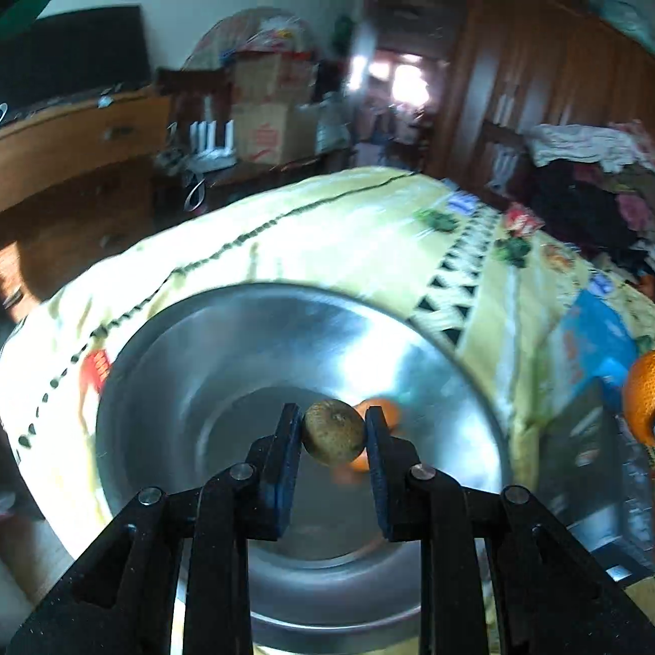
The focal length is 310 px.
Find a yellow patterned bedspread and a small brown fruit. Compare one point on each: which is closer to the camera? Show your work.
Yellow patterned bedspread: pixel (347, 233), depth ≈ 57.2 cm
Small brown fruit: pixel (333, 433), depth ≈ 10.6 cm
Depths: 10.6 < 57.2
Closer to the camera: small brown fruit
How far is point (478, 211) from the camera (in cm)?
96.7
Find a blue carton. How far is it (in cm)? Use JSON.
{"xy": [590, 344], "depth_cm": 26.2}
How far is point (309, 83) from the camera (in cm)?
129.3
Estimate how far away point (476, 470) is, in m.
0.206
